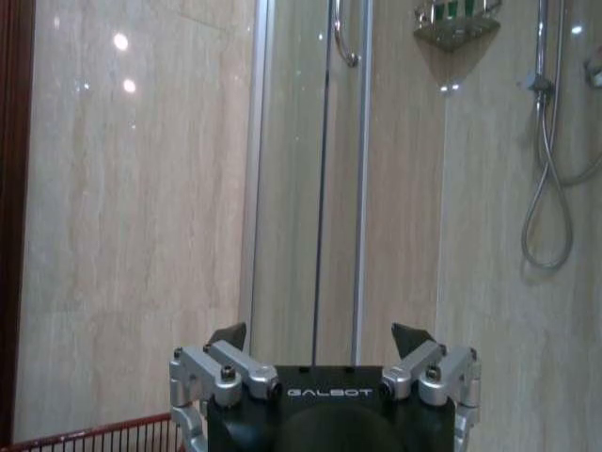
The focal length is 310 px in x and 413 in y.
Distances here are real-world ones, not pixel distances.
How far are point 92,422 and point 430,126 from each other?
52.56 inches

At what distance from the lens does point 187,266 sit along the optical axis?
2.725 ft

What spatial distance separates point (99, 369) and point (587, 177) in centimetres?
137.2

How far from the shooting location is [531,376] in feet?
3.11

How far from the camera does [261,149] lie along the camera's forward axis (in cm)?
87.8

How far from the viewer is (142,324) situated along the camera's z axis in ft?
2.57

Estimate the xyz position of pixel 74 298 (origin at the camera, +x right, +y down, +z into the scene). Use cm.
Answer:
(-54.3, 12.1, 72.1)

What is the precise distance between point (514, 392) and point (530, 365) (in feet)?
0.28

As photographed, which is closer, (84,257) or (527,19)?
(84,257)

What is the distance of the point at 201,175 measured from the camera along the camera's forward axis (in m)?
0.85

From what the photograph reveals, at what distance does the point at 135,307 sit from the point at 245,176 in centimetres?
38.8

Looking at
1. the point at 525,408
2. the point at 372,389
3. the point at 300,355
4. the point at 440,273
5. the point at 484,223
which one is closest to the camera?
the point at 372,389

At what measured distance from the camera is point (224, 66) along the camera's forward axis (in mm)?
870

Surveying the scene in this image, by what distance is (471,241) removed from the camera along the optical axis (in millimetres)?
1151

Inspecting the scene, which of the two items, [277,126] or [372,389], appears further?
[277,126]

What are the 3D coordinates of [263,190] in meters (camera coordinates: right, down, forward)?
(-0.115, -0.084, 0.873)

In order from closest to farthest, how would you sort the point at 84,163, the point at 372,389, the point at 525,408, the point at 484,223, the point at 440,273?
1. the point at 372,389
2. the point at 84,163
3. the point at 525,408
4. the point at 484,223
5. the point at 440,273

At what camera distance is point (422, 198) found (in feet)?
4.07

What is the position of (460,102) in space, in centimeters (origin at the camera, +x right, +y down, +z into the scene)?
(63.4, -38.9, 124.2)

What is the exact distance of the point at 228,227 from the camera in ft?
2.88

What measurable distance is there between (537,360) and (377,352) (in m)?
0.49

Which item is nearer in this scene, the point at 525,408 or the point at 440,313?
the point at 525,408

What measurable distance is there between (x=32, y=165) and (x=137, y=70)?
28.5cm
